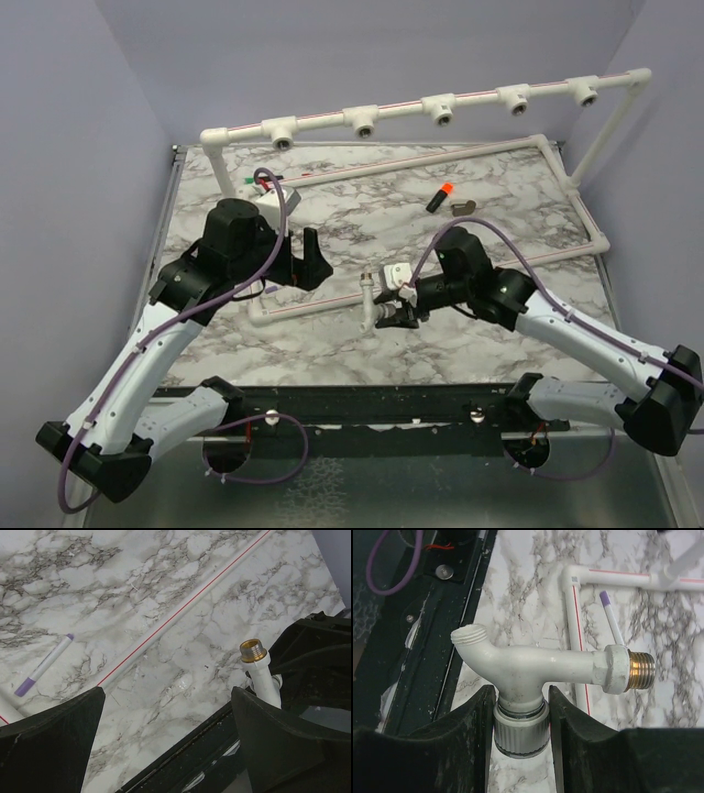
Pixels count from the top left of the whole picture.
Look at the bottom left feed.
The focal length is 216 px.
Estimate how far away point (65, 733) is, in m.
0.098
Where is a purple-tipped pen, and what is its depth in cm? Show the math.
Position in the image: (47, 665)
Endpoints: (17, 696), (73, 634)
Span in pixels = sqrt((73 - 17)^2 + (696 - 634)^2) = 84 px
Real span: about 12.7 cm
Depth = focal length * real span / span in pixels = 216 * 12.7 / 84 = 32.7 cm
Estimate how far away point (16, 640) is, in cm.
33.6
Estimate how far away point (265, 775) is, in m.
0.092
